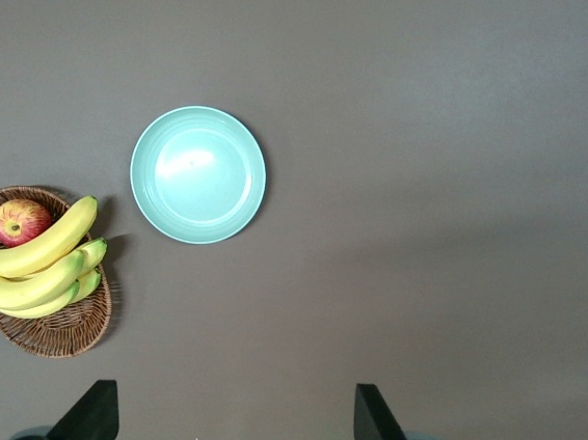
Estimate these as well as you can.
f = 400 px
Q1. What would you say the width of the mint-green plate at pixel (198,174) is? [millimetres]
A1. Around 200 millimetres

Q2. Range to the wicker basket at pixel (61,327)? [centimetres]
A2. Around 66.3 centimetres

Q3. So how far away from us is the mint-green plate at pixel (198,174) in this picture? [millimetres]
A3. Around 604 millimetres

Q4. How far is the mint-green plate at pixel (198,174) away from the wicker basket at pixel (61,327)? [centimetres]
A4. Around 34.3 centimetres

